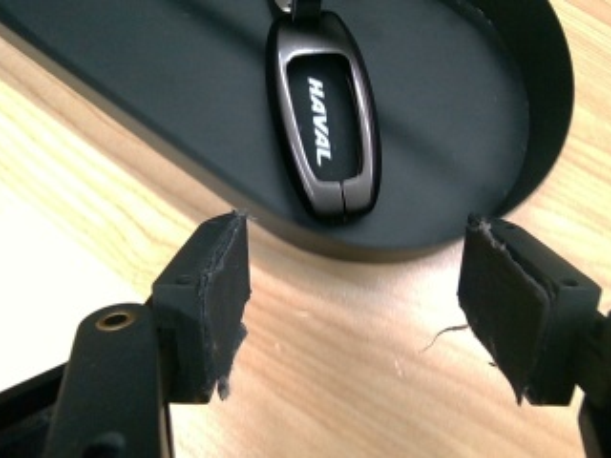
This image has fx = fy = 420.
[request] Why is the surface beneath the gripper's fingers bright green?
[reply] It isn't green; it is a light tan surface with a wood grain.
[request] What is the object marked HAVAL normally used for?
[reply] Locking and unlocking a car
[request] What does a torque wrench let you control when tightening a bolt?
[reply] The amount of turning force
[request] Is the distance from the camera to the surface at (146, 409) smaller than the distance from the camera to the surface at (541, 130)?
[reply] yes
[request] the surface at (371, 21) further from lens than the car key fob located at (325, 123)
[reply] yes
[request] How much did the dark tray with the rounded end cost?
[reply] I can't tell the tray's price from the photo.
[request] What's the difference between how far the surface at (463, 41) is and how far the surface at (56, 313) is from the camera?
[reply] Depth difference is 4.1 centimeters.
